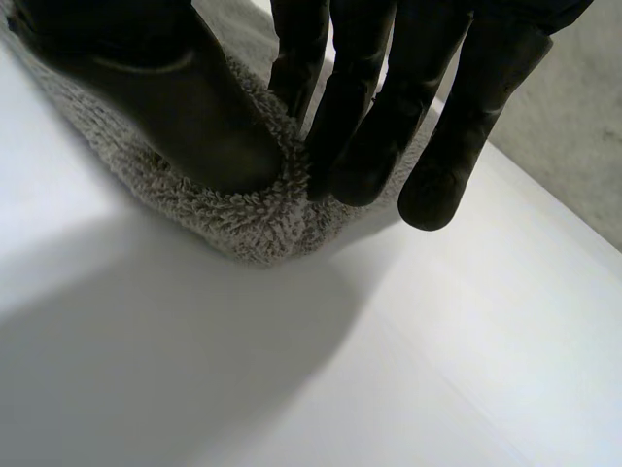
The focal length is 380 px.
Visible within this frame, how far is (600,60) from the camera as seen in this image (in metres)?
0.502

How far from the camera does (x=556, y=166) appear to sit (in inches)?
22.25

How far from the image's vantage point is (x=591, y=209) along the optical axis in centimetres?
56.2

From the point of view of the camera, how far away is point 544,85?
0.539 m

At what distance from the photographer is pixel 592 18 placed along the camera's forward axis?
1.609ft

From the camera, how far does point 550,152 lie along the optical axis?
0.562 m

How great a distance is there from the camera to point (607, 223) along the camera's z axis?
55.8 centimetres

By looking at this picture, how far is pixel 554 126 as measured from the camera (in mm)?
549

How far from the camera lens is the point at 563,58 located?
51.9 centimetres
